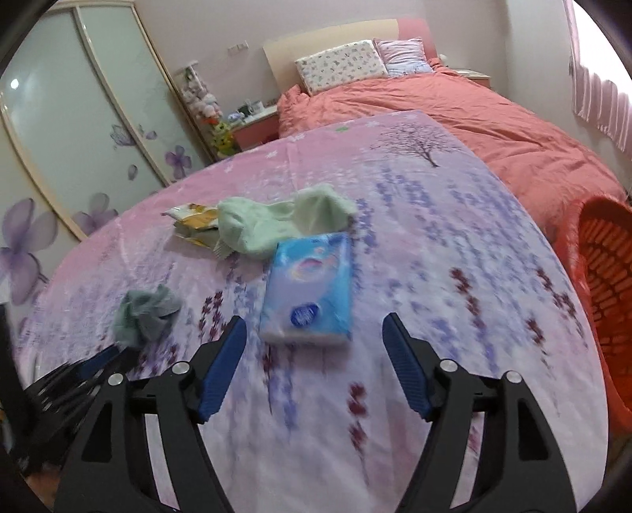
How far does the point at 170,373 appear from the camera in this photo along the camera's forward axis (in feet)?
0.200

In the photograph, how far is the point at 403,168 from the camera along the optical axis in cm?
22.8

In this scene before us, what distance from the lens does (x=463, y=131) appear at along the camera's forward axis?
743 millimetres

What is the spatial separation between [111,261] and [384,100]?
1401 millimetres

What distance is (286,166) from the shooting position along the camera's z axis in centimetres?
29.6

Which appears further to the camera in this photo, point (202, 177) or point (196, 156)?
point (196, 156)

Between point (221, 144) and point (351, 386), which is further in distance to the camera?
point (221, 144)

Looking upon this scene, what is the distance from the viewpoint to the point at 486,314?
119mm

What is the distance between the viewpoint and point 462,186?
0.189m

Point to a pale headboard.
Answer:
[332, 40]

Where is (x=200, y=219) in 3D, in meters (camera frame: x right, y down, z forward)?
(-0.124, -0.040, 0.238)

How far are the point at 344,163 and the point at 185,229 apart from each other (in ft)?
0.637

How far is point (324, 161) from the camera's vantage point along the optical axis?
0.277 metres

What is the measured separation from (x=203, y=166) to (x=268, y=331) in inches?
91.11

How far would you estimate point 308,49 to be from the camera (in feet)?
4.746

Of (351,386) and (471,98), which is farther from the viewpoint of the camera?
(471,98)

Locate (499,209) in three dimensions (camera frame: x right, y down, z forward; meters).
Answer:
(0.155, -0.040, 0.161)

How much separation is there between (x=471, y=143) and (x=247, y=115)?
175.8 centimetres
